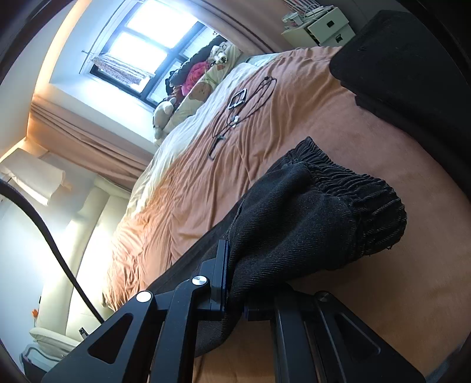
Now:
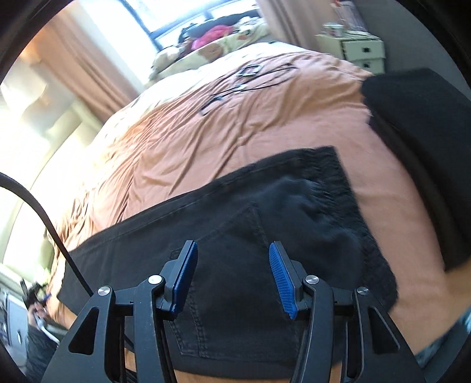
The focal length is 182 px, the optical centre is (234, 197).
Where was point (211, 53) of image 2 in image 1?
[201, 93]
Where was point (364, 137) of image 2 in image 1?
[358, 122]
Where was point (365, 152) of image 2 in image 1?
[364, 138]
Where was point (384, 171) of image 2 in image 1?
[389, 151]
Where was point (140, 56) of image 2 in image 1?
[140, 119]
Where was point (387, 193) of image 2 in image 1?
[399, 174]
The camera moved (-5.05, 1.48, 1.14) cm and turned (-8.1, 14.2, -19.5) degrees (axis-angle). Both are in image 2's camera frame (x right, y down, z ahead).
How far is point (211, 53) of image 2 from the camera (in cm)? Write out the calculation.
Match in image 1: (201, 93)
Lens distortion: too large to triangulate
Estimated depth ≈ 108.1 cm
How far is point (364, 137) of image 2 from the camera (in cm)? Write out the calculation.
Match in image 1: (358, 122)
Lens distortion: too large to triangulate
Estimated depth ≈ 24.5 cm
